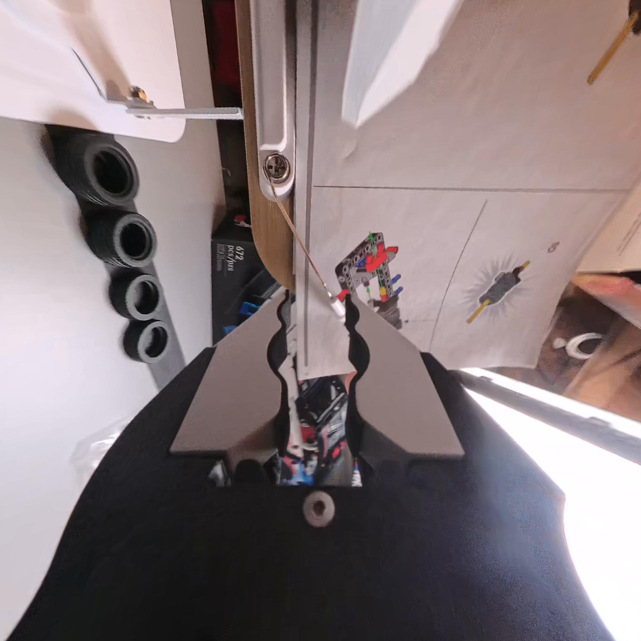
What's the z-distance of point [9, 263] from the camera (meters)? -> 0.158 meters.
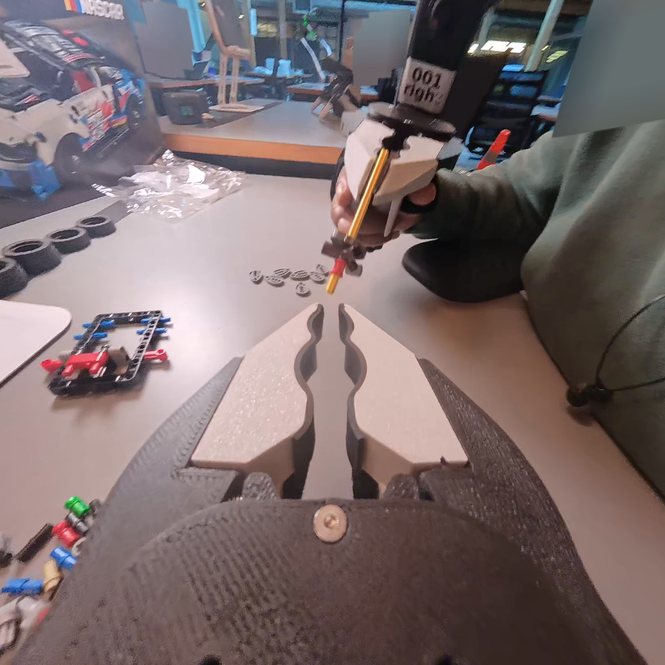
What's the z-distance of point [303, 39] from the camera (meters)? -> 4.215 meters.
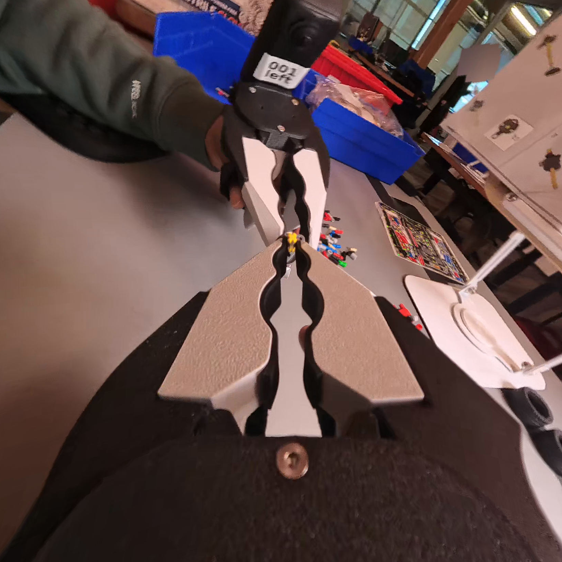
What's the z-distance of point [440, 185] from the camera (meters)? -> 3.566 meters.
